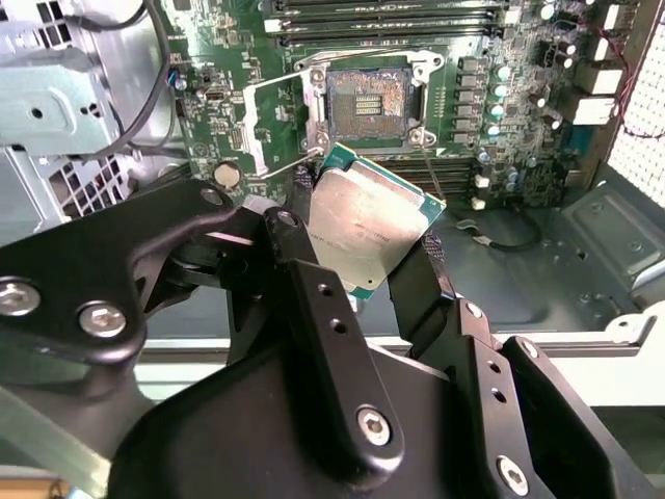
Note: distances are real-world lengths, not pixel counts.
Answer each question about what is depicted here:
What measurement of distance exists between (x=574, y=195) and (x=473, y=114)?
0.331 feet

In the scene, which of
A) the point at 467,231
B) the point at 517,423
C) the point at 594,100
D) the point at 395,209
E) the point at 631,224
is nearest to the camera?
the point at 517,423

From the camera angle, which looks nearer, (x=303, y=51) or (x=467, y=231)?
(x=303, y=51)

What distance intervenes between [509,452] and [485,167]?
26.9cm

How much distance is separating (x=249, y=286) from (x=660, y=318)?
0.727 feet

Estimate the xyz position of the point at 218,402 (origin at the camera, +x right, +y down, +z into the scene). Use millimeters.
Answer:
(-17, 24, 62)

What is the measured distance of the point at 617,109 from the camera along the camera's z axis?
0.875ft

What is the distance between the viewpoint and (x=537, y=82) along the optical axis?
28.7cm

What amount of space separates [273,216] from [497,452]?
0.08 m

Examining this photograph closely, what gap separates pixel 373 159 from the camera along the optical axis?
0.32 m

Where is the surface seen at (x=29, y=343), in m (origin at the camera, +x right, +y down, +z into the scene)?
(-0.041, 0.013, 0.055)

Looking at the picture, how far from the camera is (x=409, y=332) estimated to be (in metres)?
0.14

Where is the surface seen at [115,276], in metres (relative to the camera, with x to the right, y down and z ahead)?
(-0.037, 0.005, 0.070)

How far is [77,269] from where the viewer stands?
0.07 m

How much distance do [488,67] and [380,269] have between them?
0.20 metres

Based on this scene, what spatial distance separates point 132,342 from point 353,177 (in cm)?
9.4

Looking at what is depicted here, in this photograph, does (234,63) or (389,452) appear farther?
(234,63)

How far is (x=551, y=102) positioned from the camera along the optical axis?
11.59 inches

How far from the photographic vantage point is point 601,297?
242mm

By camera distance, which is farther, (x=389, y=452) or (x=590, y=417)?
(x=590, y=417)

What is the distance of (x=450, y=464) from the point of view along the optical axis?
0.07m

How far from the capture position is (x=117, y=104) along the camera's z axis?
318mm

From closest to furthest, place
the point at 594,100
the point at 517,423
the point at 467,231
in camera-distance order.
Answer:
the point at 517,423 → the point at 594,100 → the point at 467,231
